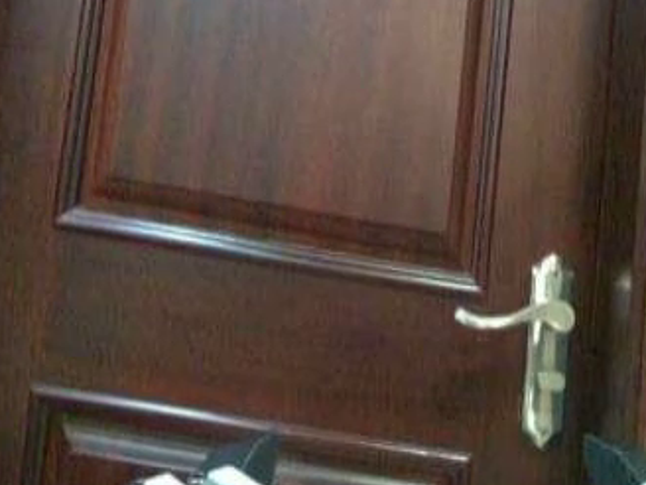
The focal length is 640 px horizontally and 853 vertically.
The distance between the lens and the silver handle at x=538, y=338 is 63 cm.
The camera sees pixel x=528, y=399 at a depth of 63 cm.
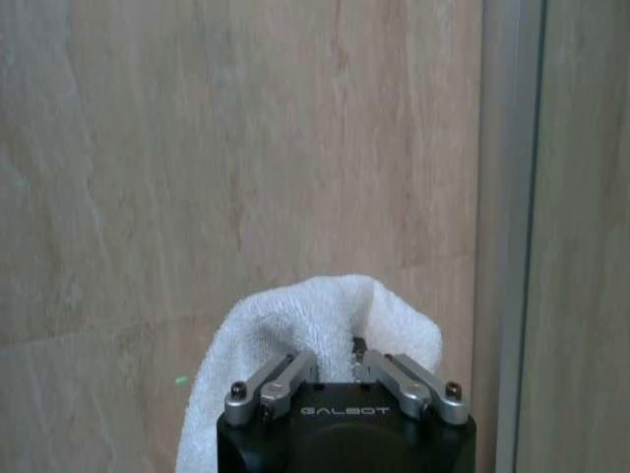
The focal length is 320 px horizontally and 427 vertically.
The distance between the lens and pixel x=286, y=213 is 33 cm.
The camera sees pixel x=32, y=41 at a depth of 27 cm.
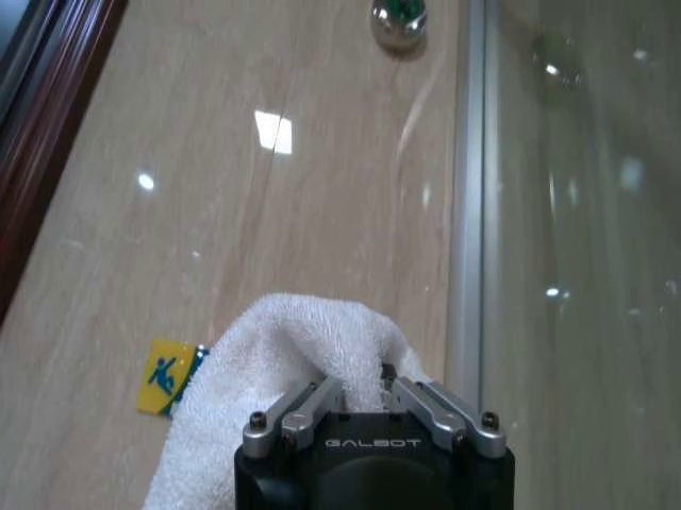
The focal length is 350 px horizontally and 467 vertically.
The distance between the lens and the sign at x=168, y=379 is 30 cm.
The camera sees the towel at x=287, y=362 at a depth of 19 cm.
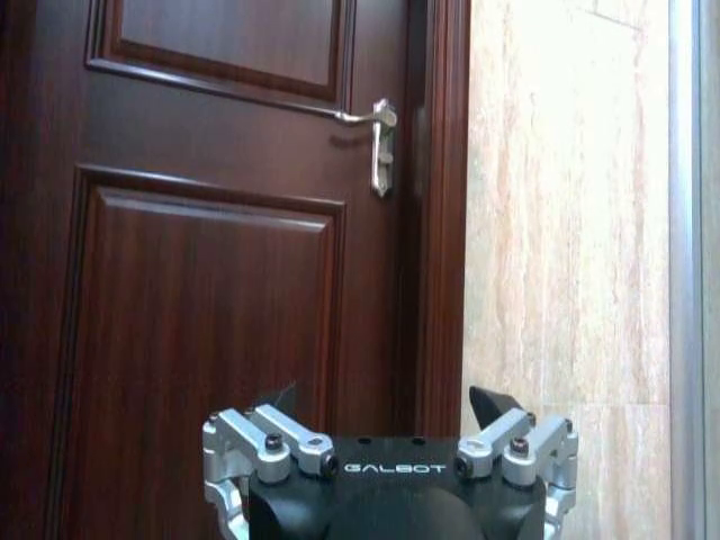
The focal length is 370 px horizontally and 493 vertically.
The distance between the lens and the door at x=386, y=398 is 70 cm.
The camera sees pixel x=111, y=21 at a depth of 61 cm.
